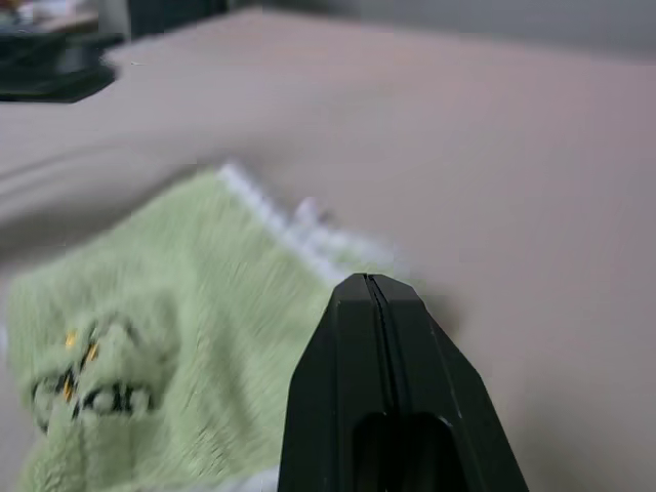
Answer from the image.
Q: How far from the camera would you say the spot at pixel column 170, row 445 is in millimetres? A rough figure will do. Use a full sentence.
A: The depth at the spot at pixel column 170, row 445 is 135mm.
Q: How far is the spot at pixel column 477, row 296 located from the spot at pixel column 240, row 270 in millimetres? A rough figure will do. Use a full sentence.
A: The real-world distance between the spot at pixel column 477, row 296 and the spot at pixel column 240, row 270 is approximately 106mm.
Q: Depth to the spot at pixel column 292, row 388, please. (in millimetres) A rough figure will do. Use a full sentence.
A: In camera coordinates, the spot at pixel column 292, row 388 has a depth of 63mm.
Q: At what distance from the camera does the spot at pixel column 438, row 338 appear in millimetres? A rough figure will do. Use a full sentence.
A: The camera's distance to the spot at pixel column 438, row 338 comes out to 70mm.
